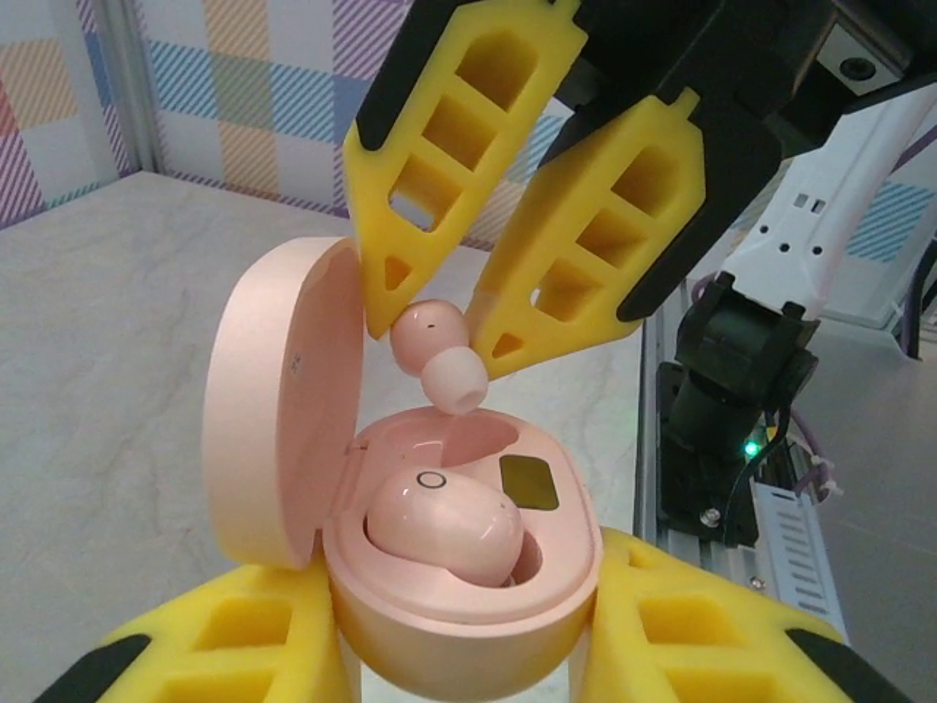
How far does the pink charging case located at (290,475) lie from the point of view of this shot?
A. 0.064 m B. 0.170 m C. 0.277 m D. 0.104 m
A. 0.064 m
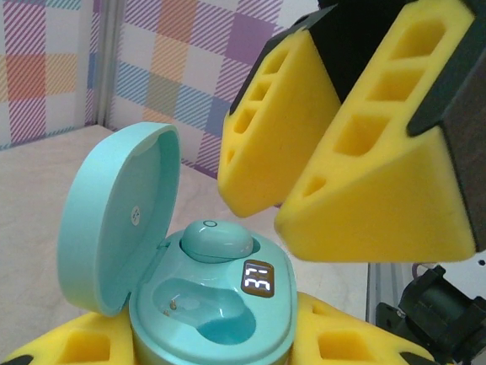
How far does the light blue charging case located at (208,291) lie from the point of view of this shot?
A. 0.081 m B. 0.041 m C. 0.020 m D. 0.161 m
A. 0.081 m
